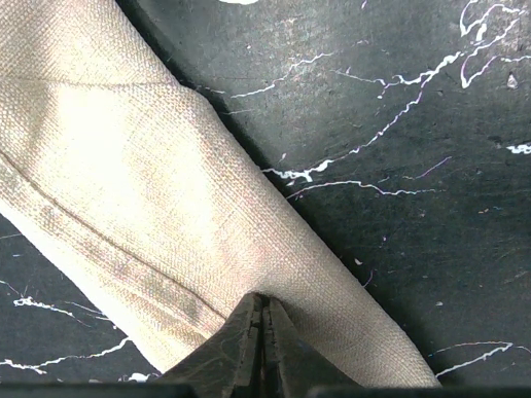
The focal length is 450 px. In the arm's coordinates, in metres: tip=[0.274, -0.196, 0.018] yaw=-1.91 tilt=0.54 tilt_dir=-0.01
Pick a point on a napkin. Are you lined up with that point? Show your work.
Napkin: pixel (98, 175)
Where the gripper would land: (265, 295)
Gap right in the image ≈ -0.051 m
Gap up in the image ≈ 0.042 m
Image right, in the arm's axes = (cos(yaw), sin(yaw)) = (cos(-1.91), sin(-1.91)) = (-0.333, -0.943)
Image up, in the arm's axes = (-sin(yaw), cos(yaw)) = (0.943, -0.333)
Move = gap right * image right + gap up * image up = -0.051 * (-0.333, -0.943) + 0.042 * (0.943, -0.333) = (0.057, 0.034) m
New position = tip + move = (0.274, -0.196) + (0.057, 0.034) = (0.331, -0.162) m
Length of the move = sqrt(0.057^2 + 0.034^2) = 0.066 m
Lined up (within 0.02 m)? 0.066 >= 0.02, so no
